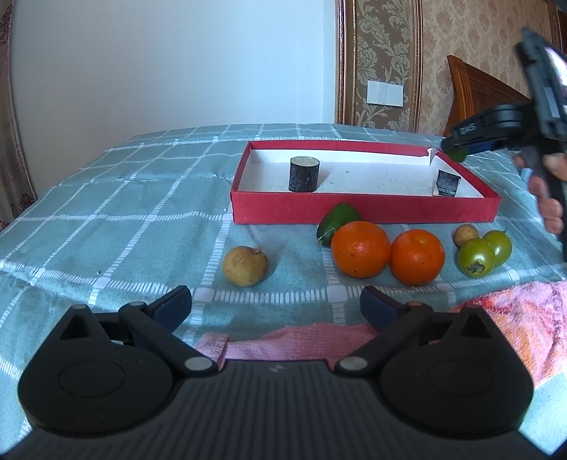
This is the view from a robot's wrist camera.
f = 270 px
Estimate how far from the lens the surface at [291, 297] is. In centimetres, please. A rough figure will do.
17cm

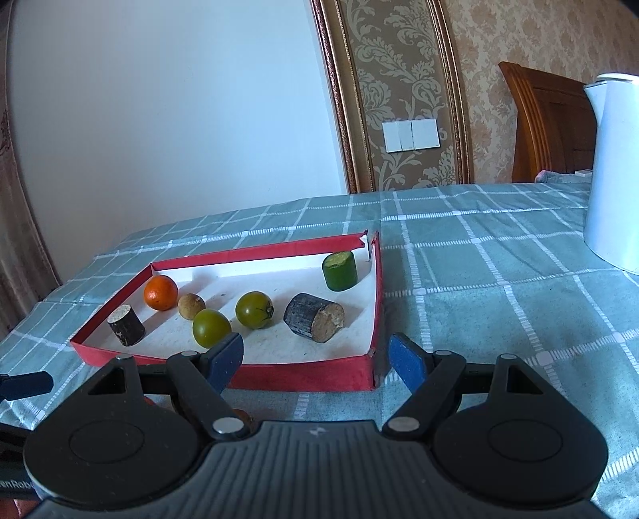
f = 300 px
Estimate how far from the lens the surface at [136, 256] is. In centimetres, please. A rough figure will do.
56cm

